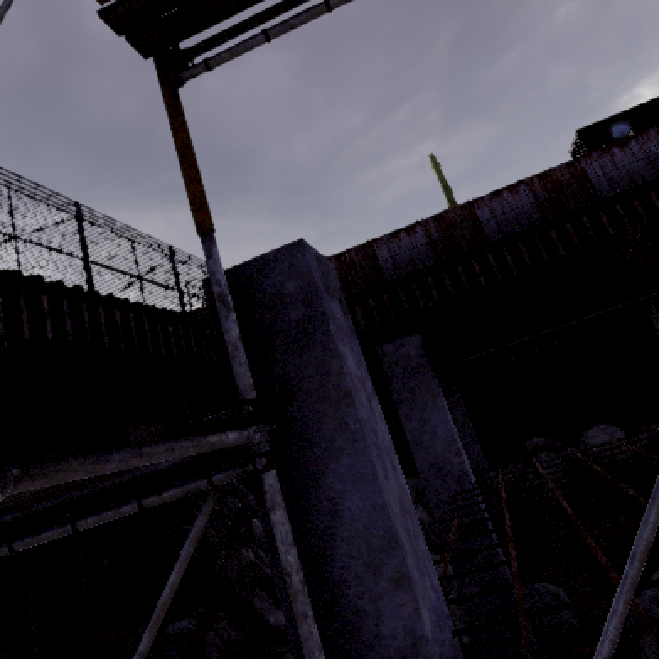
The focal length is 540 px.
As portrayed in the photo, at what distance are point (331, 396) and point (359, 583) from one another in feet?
2.61

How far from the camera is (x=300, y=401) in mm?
2696

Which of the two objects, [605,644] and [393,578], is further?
[393,578]

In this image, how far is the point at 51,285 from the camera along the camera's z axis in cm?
983

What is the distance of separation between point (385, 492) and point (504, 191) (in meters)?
18.8

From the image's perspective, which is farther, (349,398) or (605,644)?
(349,398)

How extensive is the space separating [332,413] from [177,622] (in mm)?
7379

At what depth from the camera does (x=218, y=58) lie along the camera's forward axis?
2.65 m

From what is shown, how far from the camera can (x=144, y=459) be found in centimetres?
157

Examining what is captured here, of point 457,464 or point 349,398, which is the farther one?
point 457,464

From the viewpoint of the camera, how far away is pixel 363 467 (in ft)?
8.48

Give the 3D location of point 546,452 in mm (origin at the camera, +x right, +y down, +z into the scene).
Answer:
(4794, 2611, 12514)

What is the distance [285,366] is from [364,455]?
56cm

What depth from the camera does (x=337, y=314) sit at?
297 centimetres

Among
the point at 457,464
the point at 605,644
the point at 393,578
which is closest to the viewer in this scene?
the point at 605,644

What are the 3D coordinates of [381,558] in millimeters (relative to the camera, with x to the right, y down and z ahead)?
(225, 972, 2528)

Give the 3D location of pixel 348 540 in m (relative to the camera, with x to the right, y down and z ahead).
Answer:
(0.08, 0.91, 2.58)

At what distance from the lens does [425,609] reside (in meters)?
2.55

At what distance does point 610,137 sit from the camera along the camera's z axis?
23100 mm

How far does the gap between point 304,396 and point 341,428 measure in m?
0.23

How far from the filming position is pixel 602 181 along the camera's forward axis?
18.4 metres

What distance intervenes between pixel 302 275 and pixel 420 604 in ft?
5.07

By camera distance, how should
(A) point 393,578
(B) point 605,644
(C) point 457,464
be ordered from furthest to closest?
(C) point 457,464 > (A) point 393,578 > (B) point 605,644
